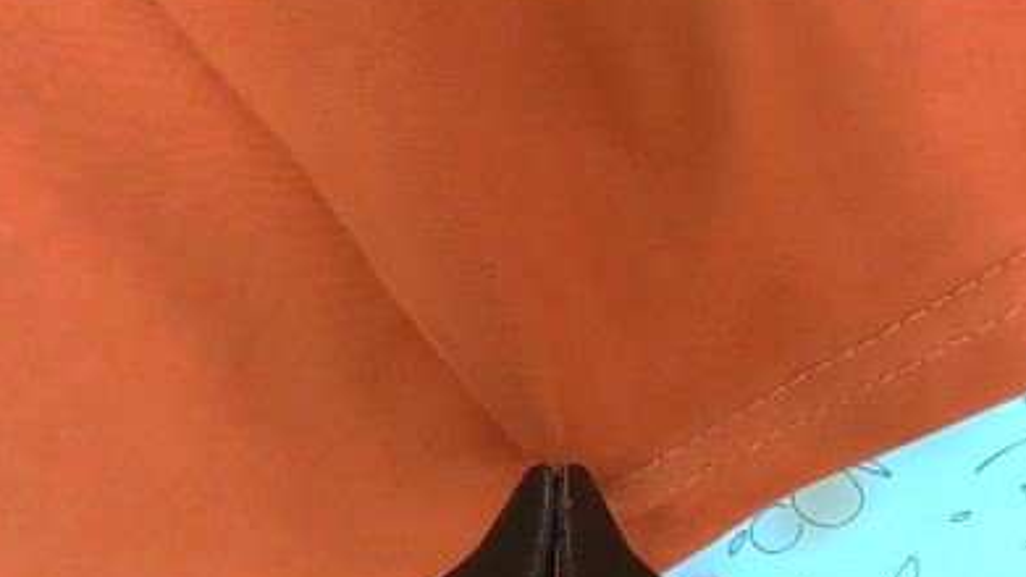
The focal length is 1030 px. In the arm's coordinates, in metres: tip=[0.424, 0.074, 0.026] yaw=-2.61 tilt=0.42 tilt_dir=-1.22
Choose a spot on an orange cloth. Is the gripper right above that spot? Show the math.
Orange cloth: at (276, 129)
Where the gripper would land: (551, 453)
Offset right in the image ≈ -0.036 m
Offset up in the image ≈ 0.050 m
Image right, in the arm's axes = (cos(yaw), sin(yaw)) = (cos(-2.61), sin(-2.61)) = (-0.862, -0.507)
Image up, in the arm's axes = (-sin(yaw), cos(yaw)) = (0.507, -0.862)
Move = offset right · image right + offset up · image up = -0.036 · (-0.862, -0.507) + 0.050 · (0.507, -0.862) = (0.056, -0.025) m
Goal = tip + move = (0.424, 0.074) + (0.056, -0.025) = (0.480, 0.049) m
Length of the move = √(0.056² + (-0.025)²) = 0.061 m
Lined up (within 0.02 m)? 0.061 ≥ 0.02, so no
